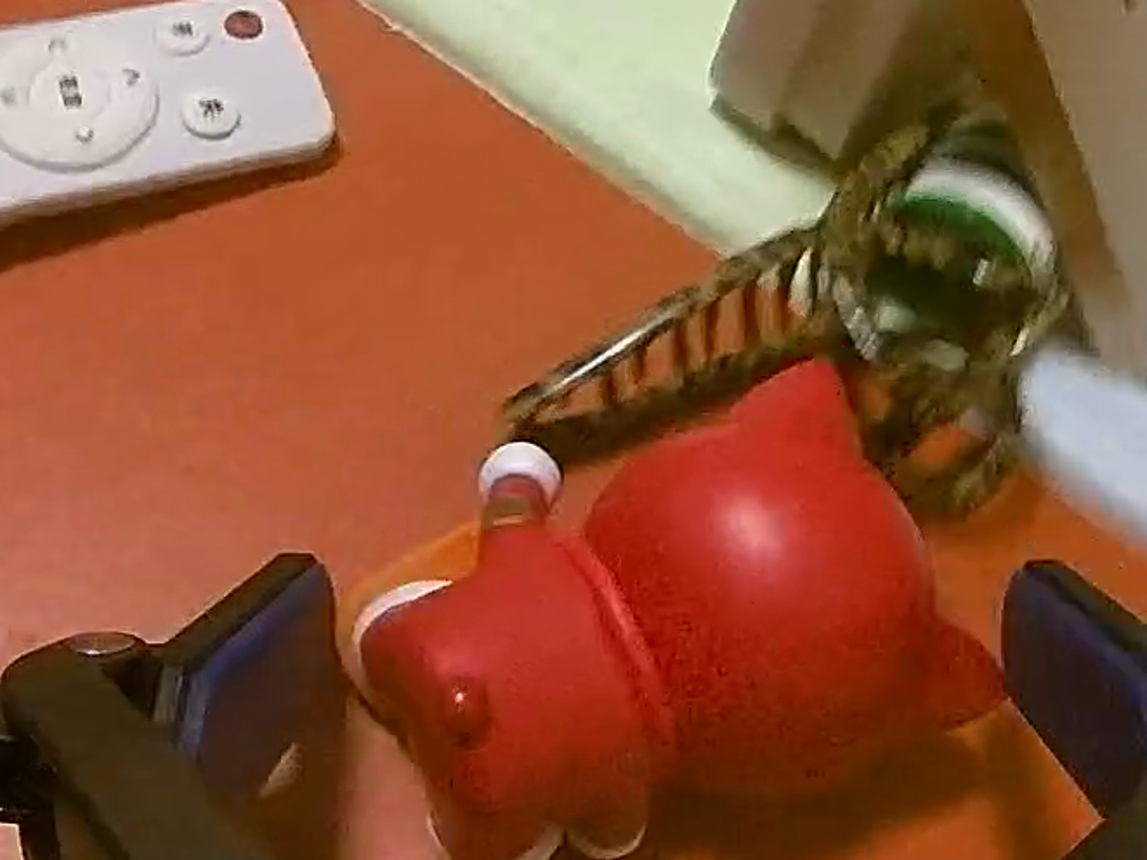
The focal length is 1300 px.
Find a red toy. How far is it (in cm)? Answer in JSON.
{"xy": [738, 625], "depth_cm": 11.6}
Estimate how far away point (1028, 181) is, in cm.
20.1
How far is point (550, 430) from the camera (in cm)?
18.5
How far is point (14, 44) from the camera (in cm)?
19.7
